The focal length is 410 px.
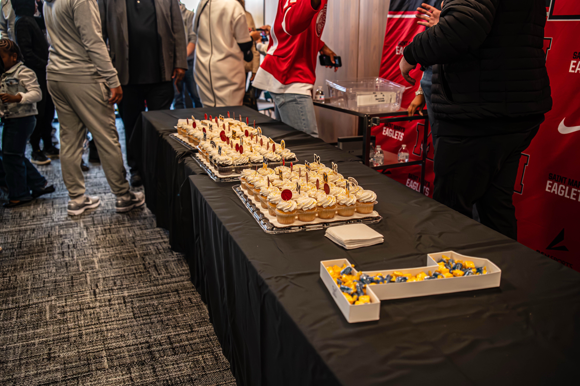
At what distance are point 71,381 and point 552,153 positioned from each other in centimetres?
269

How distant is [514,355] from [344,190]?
73 centimetres

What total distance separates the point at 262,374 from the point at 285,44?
2.24 meters

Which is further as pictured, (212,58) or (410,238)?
(212,58)

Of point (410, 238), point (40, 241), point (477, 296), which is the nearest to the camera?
point (477, 296)

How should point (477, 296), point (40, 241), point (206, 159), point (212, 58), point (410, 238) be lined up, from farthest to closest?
1. point (212, 58)
2. point (40, 241)
3. point (206, 159)
4. point (410, 238)
5. point (477, 296)

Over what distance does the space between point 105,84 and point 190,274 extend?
162 cm

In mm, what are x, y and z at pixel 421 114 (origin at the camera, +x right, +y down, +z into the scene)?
(903, -533, 2801)

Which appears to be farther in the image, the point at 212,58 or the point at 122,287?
the point at 212,58

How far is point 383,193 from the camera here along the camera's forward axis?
1551 millimetres

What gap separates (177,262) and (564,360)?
7.10ft

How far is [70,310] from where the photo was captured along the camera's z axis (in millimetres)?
2068

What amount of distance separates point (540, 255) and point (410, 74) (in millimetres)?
2571

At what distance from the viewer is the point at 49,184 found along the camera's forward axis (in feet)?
13.0

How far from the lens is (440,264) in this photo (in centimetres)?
97

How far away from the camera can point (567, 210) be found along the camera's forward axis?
7.60 feet

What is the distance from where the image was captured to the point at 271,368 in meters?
0.99

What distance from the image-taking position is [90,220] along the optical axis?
316cm

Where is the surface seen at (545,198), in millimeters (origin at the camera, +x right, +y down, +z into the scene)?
(1527, 35, 2443)

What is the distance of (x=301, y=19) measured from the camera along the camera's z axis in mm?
2404

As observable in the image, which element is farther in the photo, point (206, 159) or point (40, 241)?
point (40, 241)

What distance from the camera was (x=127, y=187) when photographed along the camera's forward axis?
3305mm

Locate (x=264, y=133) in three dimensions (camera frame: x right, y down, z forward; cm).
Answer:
(-16, -37, 257)
